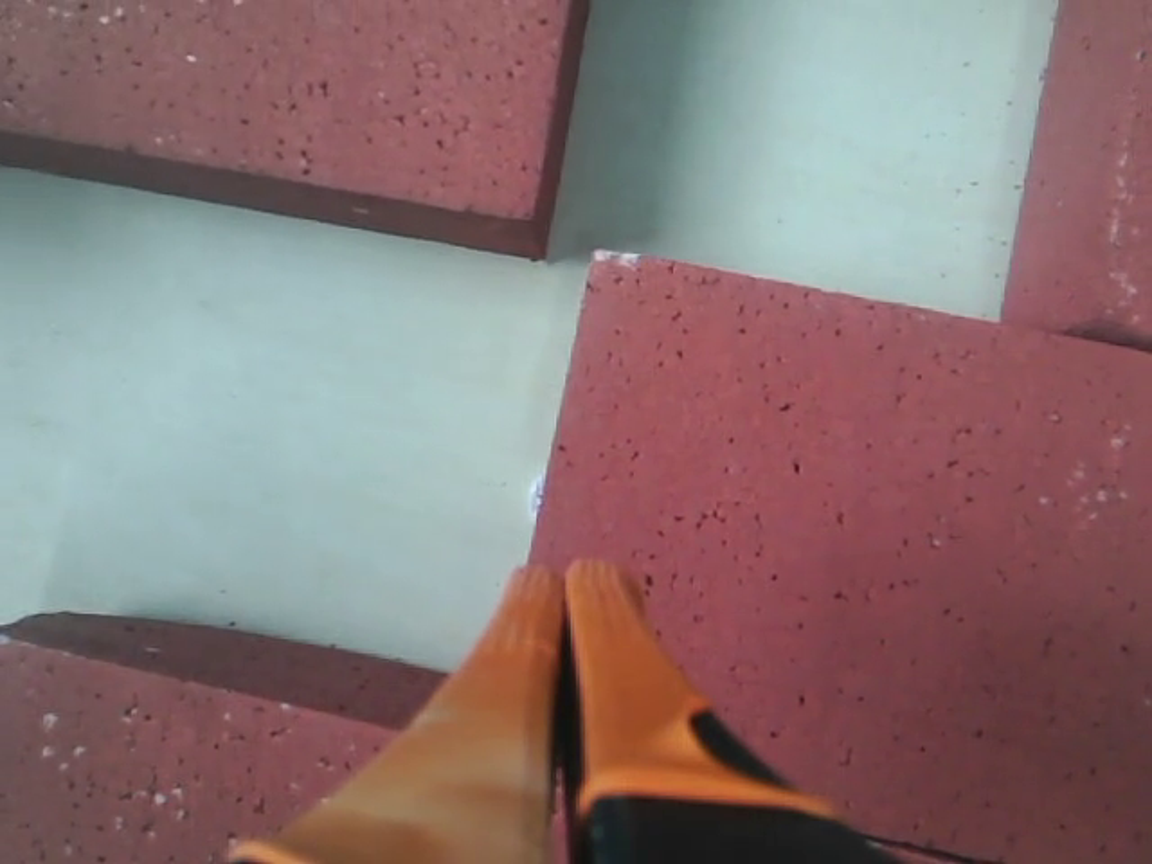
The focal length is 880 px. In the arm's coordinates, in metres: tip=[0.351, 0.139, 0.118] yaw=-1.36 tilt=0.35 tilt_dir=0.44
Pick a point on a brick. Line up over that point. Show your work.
Brick: at (873, 504)
Going straight down, the gripper lands at: (593, 527)
Error right in the picture: about 0.064 m
Error up in the picture: about 0.007 m
Picture right, in the arm's axes = (cos(yaw), sin(yaw)) = (cos(-1.36), sin(-1.36)) = (0.209, -0.978)
Picture up, in the arm's axes = (-sin(yaw), cos(yaw)) = (0.978, 0.209)
Move = error right * picture right + error up * picture up = 0.064 * (0.209, -0.978) + 0.007 * (0.978, 0.209) = (0.020, -0.061) m
Goal = tip + move = (0.351, 0.139) + (0.020, -0.061) = (0.371, 0.078) m
Length of the move = sqrt(0.020^2 + (-0.061)^2) = 0.064 m
Lined up before moving (within 0.02 m)? 0.064 >= 0.02, so no
